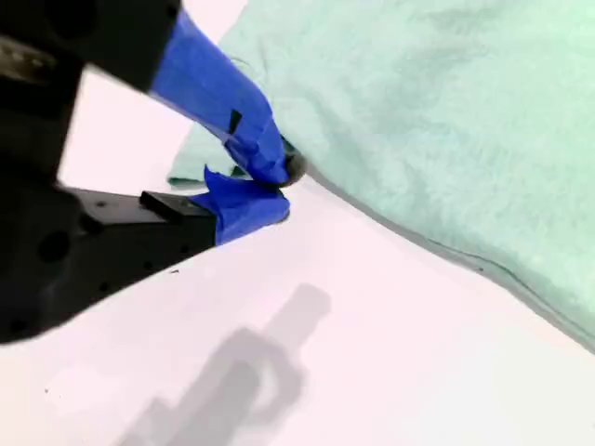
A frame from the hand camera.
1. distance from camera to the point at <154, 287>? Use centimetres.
18.8 centimetres.
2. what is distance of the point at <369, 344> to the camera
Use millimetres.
134 millimetres.
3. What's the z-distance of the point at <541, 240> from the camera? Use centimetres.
12.0 centimetres.
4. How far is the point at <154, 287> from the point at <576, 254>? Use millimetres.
179 millimetres.
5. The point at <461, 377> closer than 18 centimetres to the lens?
Yes.
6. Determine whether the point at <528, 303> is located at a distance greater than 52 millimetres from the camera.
Yes.
